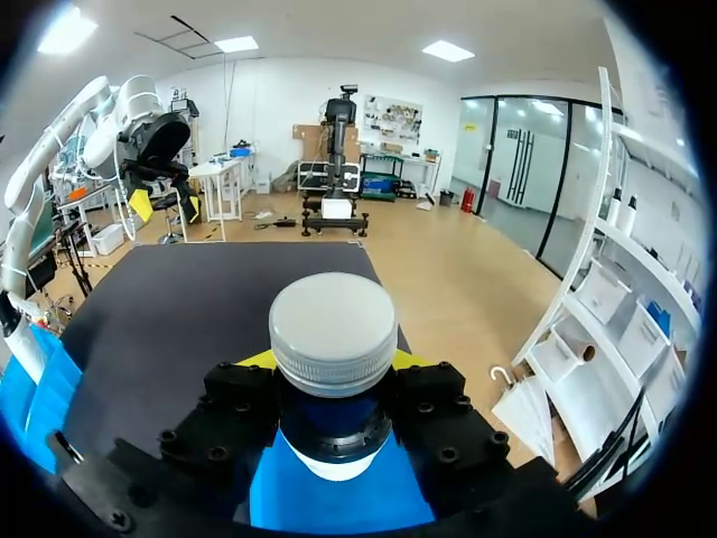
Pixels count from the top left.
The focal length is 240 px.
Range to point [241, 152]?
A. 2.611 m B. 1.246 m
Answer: A.
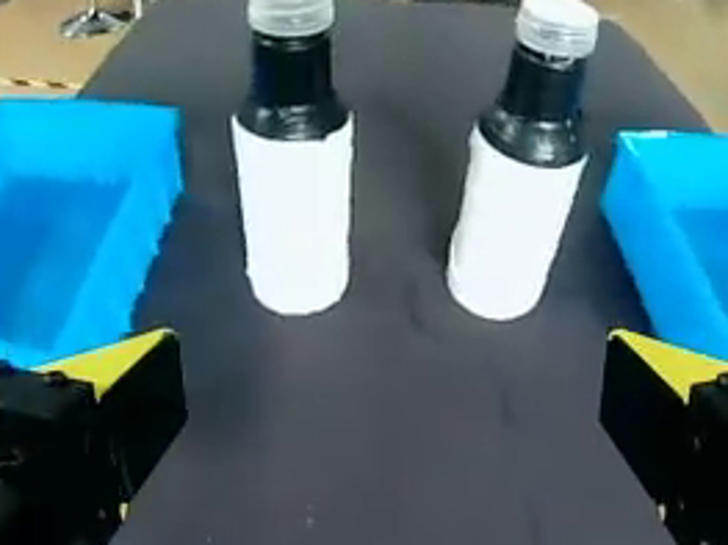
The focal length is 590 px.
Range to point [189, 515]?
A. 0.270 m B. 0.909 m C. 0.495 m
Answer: A.
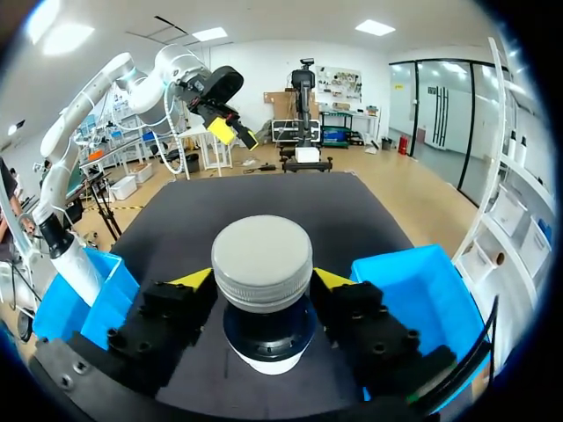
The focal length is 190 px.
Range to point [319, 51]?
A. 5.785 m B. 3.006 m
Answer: B.
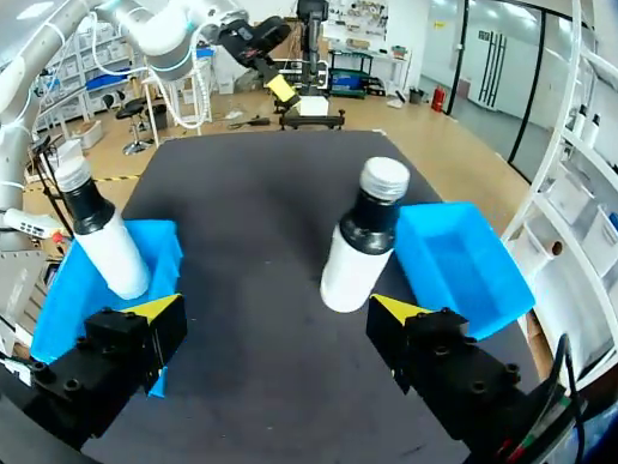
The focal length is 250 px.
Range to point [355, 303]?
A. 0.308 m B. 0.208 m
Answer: A.
